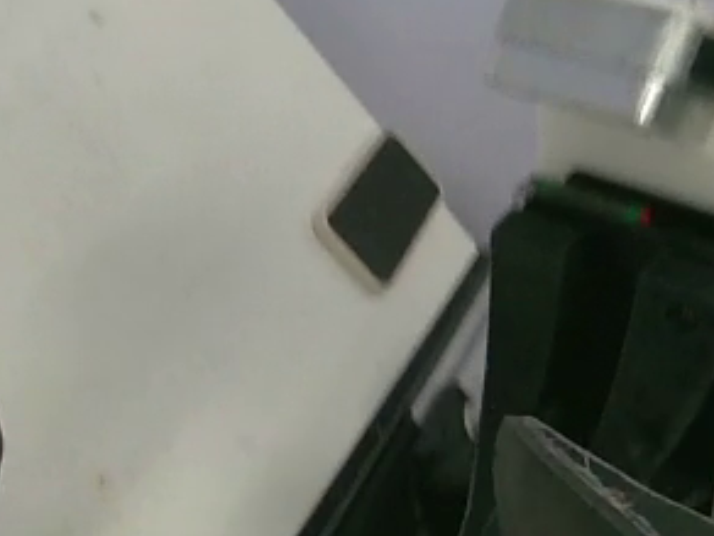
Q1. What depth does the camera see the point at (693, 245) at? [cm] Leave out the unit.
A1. 22.7

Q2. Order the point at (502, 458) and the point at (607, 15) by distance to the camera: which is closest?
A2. point at (502, 458)

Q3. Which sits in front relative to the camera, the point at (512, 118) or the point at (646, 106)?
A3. point at (646, 106)

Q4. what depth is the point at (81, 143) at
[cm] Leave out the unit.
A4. 57.0

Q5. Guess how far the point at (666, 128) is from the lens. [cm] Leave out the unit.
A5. 22.1

